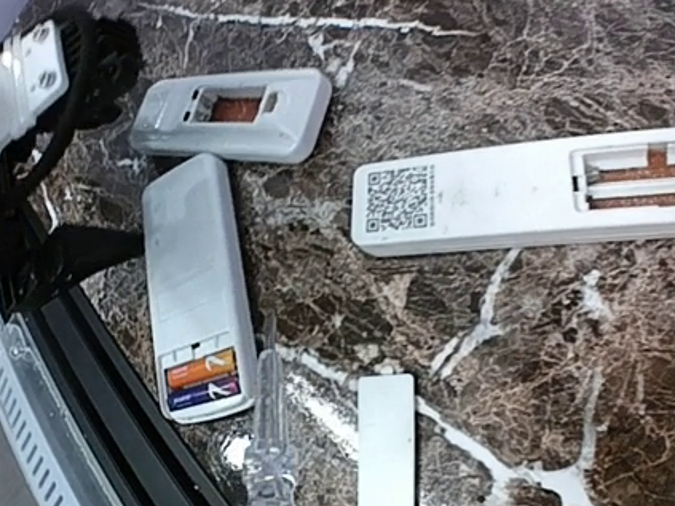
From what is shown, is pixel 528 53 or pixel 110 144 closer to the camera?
pixel 528 53

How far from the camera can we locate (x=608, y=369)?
17.8cm

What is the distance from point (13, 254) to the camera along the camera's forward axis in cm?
22.6

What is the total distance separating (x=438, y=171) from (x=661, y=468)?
13.7 cm

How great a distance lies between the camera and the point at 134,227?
1.027 feet

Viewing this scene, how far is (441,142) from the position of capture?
234 mm

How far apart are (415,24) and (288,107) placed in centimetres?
7.8

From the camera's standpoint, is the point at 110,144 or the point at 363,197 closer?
the point at 363,197

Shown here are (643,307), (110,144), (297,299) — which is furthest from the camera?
(110,144)

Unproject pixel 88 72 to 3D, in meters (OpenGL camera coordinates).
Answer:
(-0.092, 0.070, -0.185)

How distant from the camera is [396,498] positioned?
19.6 centimetres

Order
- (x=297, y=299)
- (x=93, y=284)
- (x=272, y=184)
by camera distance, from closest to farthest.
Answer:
1. (x=297, y=299)
2. (x=272, y=184)
3. (x=93, y=284)

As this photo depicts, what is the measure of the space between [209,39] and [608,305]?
278mm

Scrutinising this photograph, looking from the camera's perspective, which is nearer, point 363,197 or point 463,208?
point 463,208

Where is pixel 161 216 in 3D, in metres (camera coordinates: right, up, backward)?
(-0.092, 0.020, -0.277)

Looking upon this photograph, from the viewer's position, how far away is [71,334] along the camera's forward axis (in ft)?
1.038

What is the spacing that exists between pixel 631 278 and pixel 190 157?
9.11 inches

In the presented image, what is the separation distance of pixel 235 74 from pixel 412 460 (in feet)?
0.688

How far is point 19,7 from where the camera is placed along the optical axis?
0.549 meters

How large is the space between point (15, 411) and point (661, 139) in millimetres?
403

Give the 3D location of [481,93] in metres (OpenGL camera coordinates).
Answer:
(0.064, 0.070, -0.231)

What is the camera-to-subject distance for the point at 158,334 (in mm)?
258

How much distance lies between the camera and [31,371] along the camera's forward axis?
0.325m
